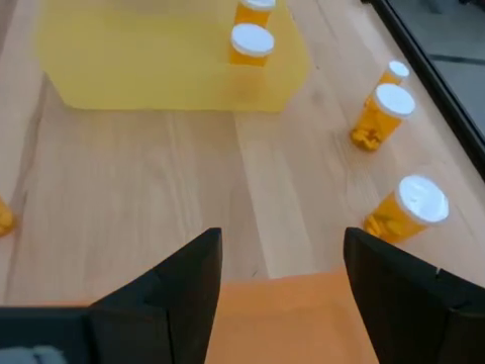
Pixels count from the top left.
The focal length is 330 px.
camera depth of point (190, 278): 7.0 centimetres
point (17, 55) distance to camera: 34.4 centimetres
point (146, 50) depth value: 38.7 centimetres
